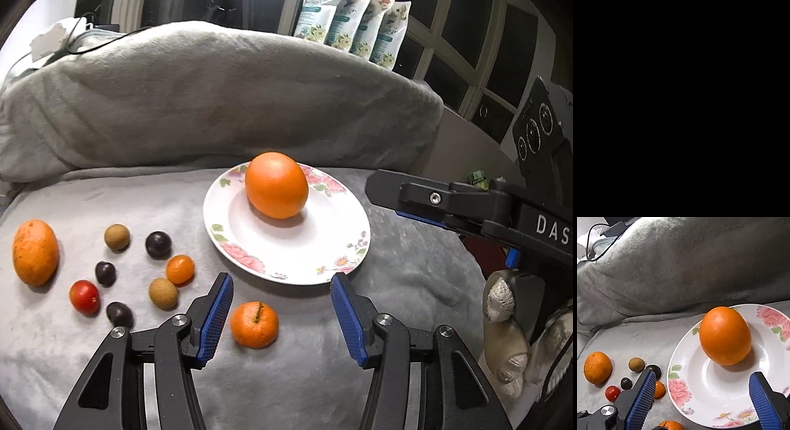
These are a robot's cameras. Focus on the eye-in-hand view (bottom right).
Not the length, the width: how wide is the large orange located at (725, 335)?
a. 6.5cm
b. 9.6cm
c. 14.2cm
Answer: a
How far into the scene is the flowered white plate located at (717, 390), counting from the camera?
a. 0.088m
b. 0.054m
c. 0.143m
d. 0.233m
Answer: d
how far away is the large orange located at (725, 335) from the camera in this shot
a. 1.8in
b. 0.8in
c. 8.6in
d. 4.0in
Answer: c
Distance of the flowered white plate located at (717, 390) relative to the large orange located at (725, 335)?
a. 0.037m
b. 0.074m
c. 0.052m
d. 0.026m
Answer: b
